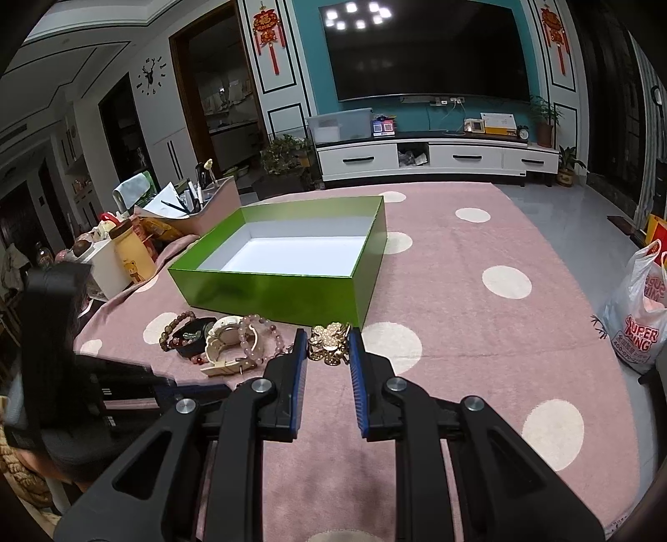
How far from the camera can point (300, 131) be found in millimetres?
2003

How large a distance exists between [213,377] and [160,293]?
0.876 feet

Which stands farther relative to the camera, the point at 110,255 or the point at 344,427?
the point at 110,255

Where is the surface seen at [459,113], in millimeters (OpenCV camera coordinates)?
(1069, -1298, 1623)

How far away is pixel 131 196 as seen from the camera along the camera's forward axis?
23.02 inches

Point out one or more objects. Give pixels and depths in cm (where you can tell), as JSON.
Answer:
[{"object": "cream watch", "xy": [222, 346], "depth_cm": 27.7}, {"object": "dark television", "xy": [425, 53]}, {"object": "gold bracelet", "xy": [329, 342]}, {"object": "pink bead bracelet", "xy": [258, 329]}, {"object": "white TV cabinet", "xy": [437, 158], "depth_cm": 164.9}, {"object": "green box", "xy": [267, 294], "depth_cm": 27.3}]

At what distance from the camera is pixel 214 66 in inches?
111.99

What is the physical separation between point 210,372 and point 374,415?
234mm

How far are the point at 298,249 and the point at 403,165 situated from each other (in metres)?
1.65

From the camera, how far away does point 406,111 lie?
174.7cm

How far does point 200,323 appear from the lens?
30.1 cm

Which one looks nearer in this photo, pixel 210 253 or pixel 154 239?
pixel 210 253

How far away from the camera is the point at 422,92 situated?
156.6 cm

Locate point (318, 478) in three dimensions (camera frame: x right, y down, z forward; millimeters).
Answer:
(-9, 159, 148)

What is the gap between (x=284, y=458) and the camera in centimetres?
16.6

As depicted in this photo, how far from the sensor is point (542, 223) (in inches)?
45.01

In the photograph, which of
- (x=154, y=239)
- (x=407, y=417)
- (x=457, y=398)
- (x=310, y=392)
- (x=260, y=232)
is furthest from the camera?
(x=154, y=239)
